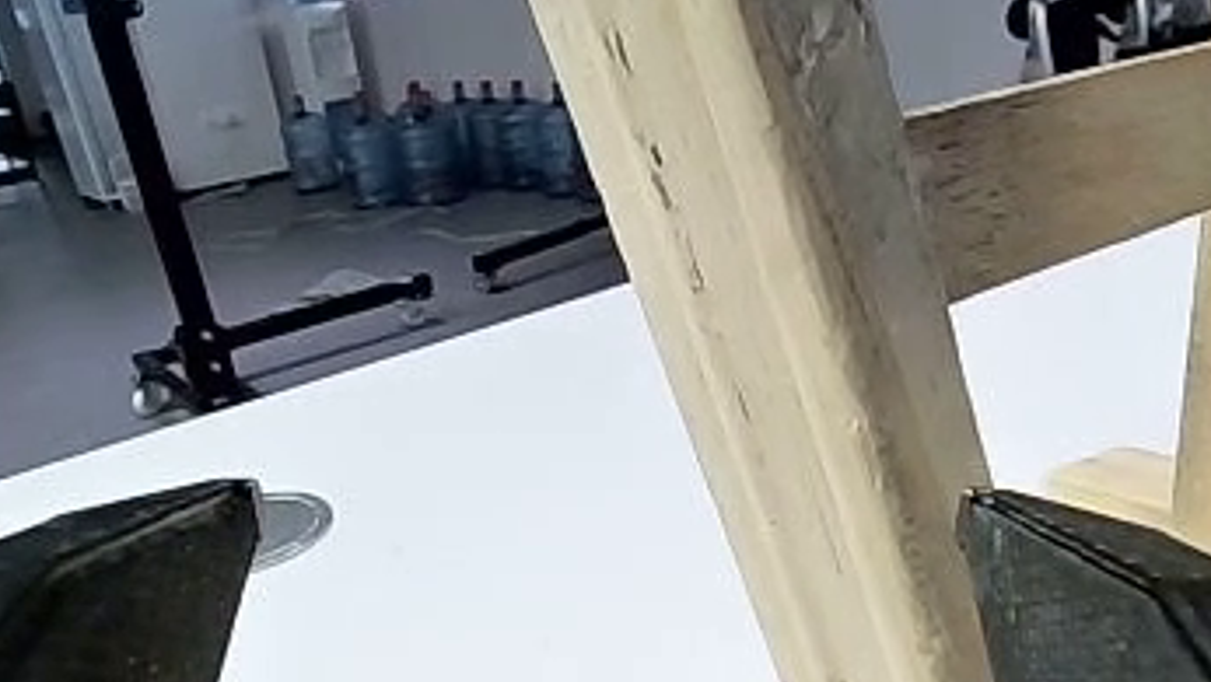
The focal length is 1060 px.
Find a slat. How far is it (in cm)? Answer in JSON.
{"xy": [1048, 173], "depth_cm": 14.3}
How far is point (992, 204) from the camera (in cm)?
13.9
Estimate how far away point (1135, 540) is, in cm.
7.9
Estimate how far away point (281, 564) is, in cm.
34.2
